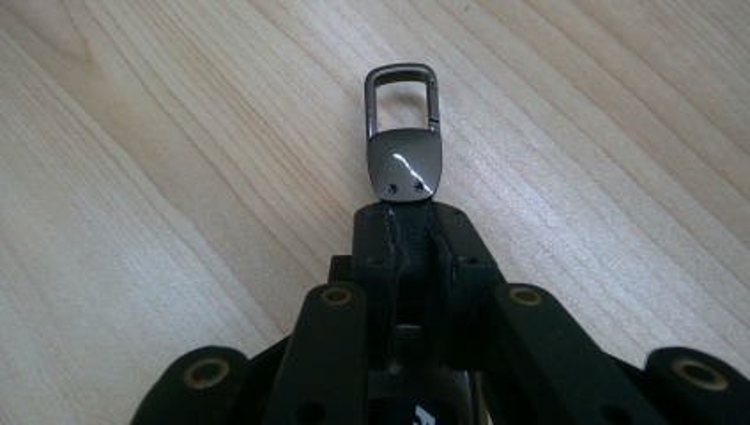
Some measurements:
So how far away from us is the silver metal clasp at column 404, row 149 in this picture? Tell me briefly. Close to 9.2 centimeters.
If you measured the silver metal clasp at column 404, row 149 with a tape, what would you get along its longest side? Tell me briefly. Roughly 3.4 centimeters.
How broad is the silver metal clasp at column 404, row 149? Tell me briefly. About 1.8 centimeters across.
